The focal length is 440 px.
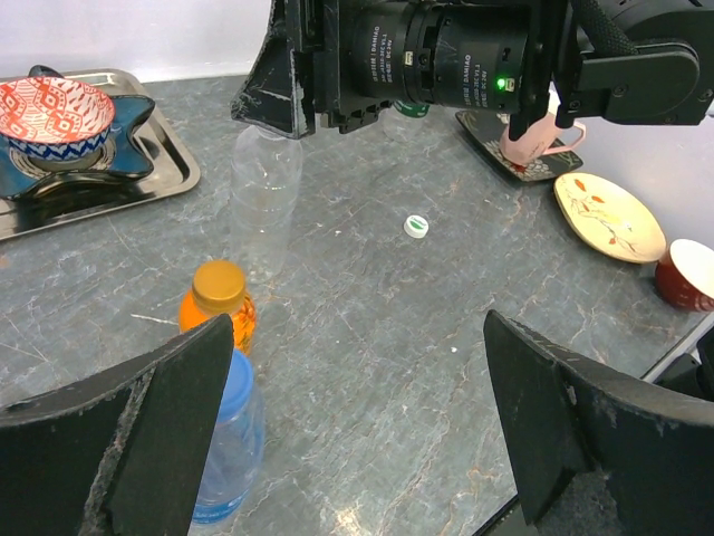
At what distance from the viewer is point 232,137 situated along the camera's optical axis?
0.61 m

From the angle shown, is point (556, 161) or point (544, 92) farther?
point (556, 161)

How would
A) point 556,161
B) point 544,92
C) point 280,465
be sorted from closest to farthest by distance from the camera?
point 544,92 < point 280,465 < point 556,161

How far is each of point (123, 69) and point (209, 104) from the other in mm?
130

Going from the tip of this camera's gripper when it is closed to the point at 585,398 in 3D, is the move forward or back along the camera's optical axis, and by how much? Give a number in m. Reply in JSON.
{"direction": "back", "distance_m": 0.065}

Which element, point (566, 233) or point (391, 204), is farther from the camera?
point (566, 233)

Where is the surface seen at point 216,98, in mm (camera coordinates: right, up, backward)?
(-221, 257, -655)

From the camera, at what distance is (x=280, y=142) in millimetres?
353

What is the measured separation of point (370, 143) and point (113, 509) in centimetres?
66.4

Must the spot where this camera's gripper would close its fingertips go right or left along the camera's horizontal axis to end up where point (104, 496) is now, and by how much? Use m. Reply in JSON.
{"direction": "left", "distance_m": 0.043}

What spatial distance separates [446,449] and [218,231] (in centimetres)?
34.4

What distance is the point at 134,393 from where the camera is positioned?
0.280 ft

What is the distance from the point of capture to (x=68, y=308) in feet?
1.33

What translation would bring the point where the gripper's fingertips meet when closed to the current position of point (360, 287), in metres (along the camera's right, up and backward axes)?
(-0.002, -0.003, -0.368)

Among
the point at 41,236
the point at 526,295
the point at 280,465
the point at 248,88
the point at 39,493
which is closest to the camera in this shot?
the point at 39,493

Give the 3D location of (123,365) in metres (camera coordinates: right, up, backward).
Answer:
(-0.055, -0.022, -0.100)

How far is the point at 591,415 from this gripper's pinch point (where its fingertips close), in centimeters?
8.1

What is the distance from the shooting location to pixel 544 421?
102 mm

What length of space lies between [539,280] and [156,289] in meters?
0.49

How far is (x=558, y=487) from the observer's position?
9.6 cm

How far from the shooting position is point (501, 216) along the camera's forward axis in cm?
67.3

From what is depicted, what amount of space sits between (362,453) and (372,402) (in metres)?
0.05

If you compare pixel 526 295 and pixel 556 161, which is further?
pixel 556 161

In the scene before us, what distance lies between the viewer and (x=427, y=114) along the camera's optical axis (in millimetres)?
796

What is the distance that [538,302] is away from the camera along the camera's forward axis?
1.919 feet

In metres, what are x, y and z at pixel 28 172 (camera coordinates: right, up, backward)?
(-0.346, 0.100, -0.445)

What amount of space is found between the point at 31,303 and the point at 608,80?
1.581ft
